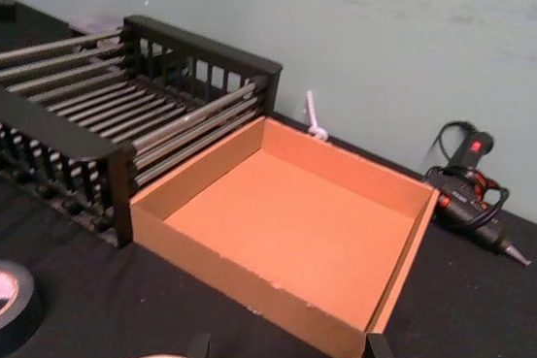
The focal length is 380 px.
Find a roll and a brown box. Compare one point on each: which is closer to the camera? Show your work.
Roll: pixel (6, 285), depth: about 24.0 cm
Brown box: pixel (299, 227), depth: about 35.1 cm
Depths: 24.0 < 35.1
Closer: roll
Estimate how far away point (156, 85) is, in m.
0.486
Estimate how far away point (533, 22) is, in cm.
35.0
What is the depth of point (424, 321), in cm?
29.4
